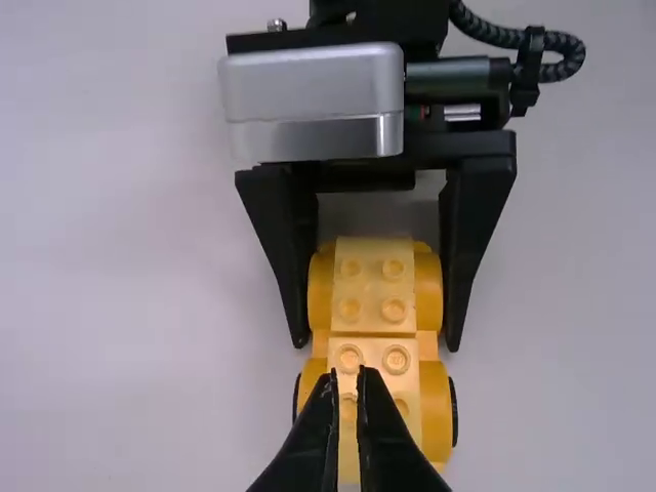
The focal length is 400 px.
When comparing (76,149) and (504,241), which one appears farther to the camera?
(76,149)

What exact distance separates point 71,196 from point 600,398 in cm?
29.6

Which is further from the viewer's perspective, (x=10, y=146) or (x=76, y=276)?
(x=10, y=146)

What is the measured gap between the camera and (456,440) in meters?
0.149

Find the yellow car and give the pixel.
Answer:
(374, 374)

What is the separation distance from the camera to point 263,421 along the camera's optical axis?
0.567ft

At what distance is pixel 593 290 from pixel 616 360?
3.2 cm

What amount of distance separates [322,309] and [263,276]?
0.176 ft

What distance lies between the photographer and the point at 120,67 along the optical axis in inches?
11.52

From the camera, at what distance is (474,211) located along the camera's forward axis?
143mm

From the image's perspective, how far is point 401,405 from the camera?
0.459ft

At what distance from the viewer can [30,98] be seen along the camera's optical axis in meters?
0.285

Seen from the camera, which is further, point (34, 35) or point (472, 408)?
point (34, 35)

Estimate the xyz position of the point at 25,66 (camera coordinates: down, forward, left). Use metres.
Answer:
(-0.140, 0.303, 0.238)

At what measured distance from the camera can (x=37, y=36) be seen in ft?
1.049

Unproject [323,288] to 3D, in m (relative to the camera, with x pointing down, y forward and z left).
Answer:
(0.016, 0.163, 0.005)

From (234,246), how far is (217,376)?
0.067 m

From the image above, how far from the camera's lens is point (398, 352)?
145mm
